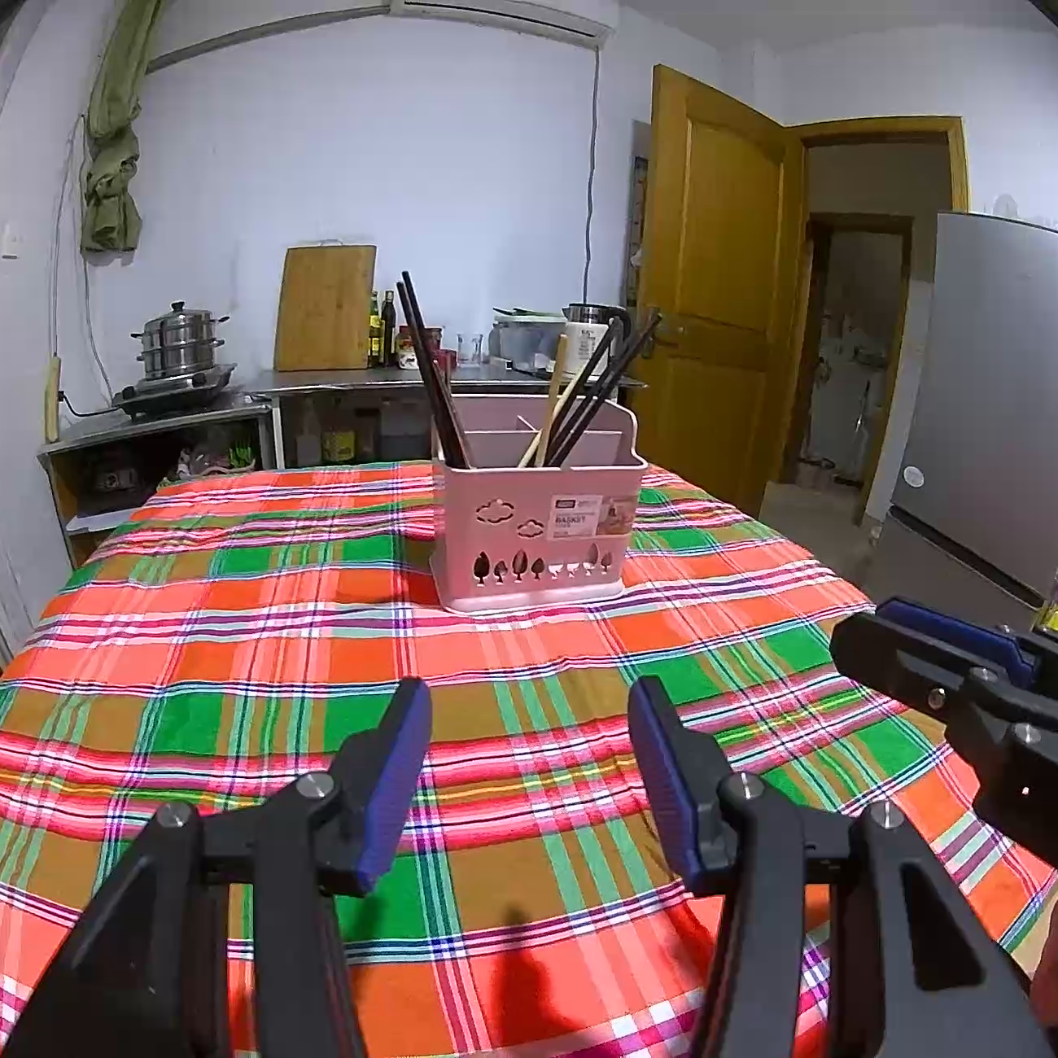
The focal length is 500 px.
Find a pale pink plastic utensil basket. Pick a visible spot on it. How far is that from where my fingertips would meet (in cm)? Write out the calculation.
Where the fingertips would meet: at (525, 689), depth ≈ 13.1 cm
Pale pink plastic utensil basket: at (495, 509), depth ≈ 33.1 cm
Forward = object depth − fingertip depth = 33.1 − 13.1 = 20.0 cm
Right of the fingertips ≈ -2.0 cm
Down from the fingertips ≈ -6.8 cm
Distance = √(forward² + right² + down²) = √(20.0² + (-2.0)² + (-6.8)²) = 21.2 cm
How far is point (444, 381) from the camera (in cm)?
28.2
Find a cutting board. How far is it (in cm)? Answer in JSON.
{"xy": [323, 321], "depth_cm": 141.8}
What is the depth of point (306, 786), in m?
0.074
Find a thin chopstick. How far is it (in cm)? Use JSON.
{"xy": [572, 427], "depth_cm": 33.2}
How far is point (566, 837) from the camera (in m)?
0.204
